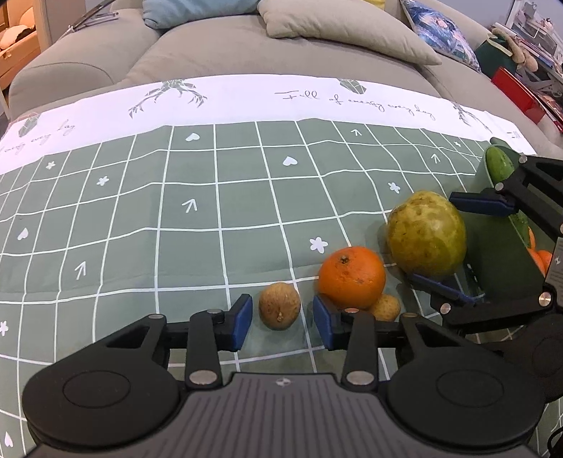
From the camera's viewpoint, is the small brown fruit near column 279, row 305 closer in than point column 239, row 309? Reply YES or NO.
NO
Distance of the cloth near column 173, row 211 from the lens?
approx. 0.204m
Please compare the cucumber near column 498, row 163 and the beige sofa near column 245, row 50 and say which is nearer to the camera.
the cucumber
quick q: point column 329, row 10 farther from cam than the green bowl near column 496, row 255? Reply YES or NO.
YES
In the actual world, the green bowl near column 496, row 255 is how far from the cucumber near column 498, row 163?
approx. 0.082m
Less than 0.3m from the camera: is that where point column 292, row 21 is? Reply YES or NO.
NO
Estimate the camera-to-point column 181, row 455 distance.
approx. 0.034m
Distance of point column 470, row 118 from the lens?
approx. 0.424m
